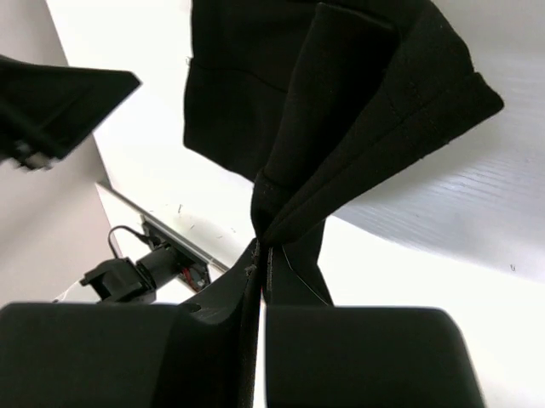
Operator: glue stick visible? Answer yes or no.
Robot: No
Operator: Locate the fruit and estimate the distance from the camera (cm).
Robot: I can't find the fruit in this picture.
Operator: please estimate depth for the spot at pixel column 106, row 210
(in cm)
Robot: 77.7 centimeters
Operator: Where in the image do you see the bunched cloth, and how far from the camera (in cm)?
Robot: column 341, row 86, 14.2 centimeters
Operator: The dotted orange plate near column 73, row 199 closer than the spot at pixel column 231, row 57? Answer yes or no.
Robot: This photo doesn't show any dotted orange plate.
